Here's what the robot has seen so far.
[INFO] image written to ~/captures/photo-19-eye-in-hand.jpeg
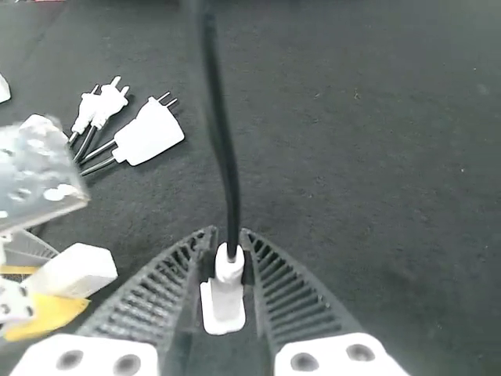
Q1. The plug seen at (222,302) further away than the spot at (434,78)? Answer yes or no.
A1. no

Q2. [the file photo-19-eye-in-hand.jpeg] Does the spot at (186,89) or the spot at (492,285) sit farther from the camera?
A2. spot at (186,89)

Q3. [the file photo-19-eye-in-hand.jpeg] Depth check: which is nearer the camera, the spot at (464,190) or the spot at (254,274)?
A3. spot at (254,274)

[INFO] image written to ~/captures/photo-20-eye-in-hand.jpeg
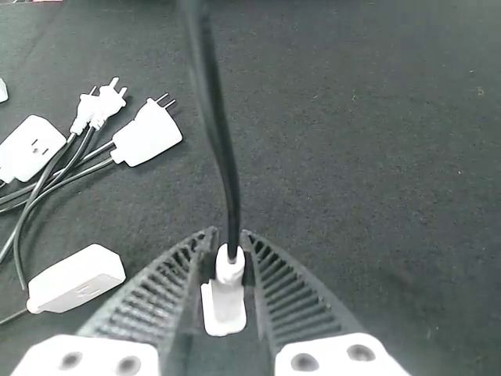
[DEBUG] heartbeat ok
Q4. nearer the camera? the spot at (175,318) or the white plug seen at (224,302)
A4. spot at (175,318)

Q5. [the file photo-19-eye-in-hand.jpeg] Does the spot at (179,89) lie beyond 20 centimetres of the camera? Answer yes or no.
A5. yes

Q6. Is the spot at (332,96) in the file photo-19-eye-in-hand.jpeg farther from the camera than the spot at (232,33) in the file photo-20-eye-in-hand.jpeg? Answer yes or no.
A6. no

